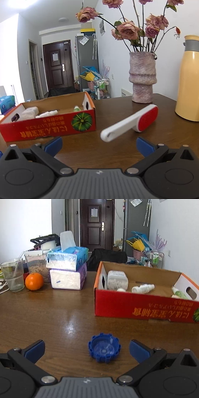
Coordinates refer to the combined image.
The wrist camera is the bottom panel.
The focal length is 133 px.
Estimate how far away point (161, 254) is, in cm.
164.3
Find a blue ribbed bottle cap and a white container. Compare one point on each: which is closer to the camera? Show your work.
Blue ribbed bottle cap: pixel (103, 348), depth ≈ 22.4 cm
White container: pixel (117, 280), depth ≈ 40.2 cm
Comparison: 22.4 < 40.2
Answer: blue ribbed bottle cap
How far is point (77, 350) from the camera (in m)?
0.231
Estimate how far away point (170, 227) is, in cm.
134.1
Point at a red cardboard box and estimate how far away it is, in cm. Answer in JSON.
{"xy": [150, 310], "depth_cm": 27.7}
